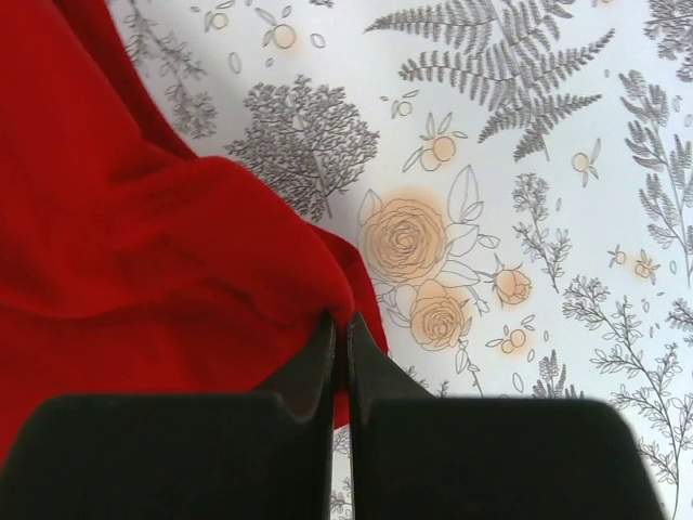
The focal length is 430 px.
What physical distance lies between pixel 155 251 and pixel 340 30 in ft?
0.377

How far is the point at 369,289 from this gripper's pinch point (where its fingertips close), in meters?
0.038

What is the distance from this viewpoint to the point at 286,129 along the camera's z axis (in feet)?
0.581

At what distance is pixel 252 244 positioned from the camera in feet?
0.473

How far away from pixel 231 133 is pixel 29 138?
68 millimetres

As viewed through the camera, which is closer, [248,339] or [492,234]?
[248,339]

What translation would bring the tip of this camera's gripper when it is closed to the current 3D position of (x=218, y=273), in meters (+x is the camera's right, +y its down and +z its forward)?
(-0.045, -0.016, 0.005)

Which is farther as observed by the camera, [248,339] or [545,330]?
[545,330]

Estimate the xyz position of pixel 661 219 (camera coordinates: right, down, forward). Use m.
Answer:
(0.154, -0.022, 0.206)

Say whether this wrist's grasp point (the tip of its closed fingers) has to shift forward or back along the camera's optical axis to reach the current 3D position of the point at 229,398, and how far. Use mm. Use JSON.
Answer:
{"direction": "back", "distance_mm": 115}

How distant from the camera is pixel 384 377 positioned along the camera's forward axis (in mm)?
87

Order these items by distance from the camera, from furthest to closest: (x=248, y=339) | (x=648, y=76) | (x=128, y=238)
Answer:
1. (x=648, y=76)
2. (x=248, y=339)
3. (x=128, y=238)

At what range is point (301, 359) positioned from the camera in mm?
98

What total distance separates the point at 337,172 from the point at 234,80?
55 mm

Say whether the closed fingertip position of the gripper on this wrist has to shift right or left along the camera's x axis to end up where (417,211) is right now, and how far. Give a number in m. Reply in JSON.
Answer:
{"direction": "right", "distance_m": 0.033}

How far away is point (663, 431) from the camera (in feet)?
0.741

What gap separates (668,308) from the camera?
215 mm

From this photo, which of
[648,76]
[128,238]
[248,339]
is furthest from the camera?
[648,76]

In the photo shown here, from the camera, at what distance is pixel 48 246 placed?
14.4 centimetres

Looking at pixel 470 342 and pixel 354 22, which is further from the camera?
pixel 470 342

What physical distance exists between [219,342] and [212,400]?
5.55 inches

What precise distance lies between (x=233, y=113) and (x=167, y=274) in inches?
2.78

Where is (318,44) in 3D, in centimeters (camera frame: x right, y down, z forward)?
(-1.1, -9.0, 17.3)

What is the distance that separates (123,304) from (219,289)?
35 millimetres

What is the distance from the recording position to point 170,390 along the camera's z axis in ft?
0.546

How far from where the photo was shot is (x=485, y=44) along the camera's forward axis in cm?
18.2

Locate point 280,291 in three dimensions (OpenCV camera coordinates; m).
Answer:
(-0.023, 0.010, 0.151)
